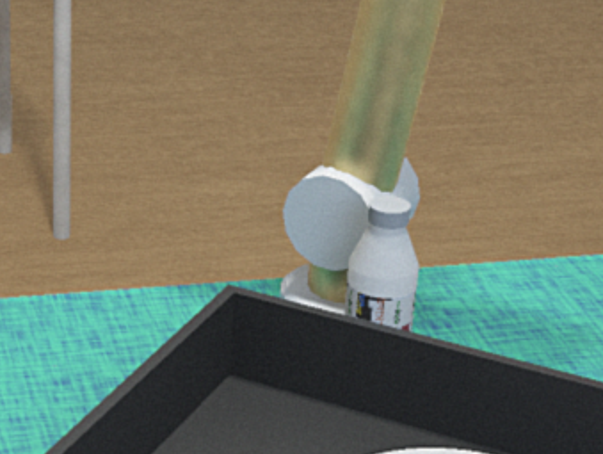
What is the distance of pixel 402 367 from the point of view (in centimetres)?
128.6

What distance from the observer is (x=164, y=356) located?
1.23 m

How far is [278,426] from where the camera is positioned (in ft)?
4.23

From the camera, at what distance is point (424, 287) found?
151.7 centimetres

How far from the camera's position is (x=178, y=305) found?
4.777 feet
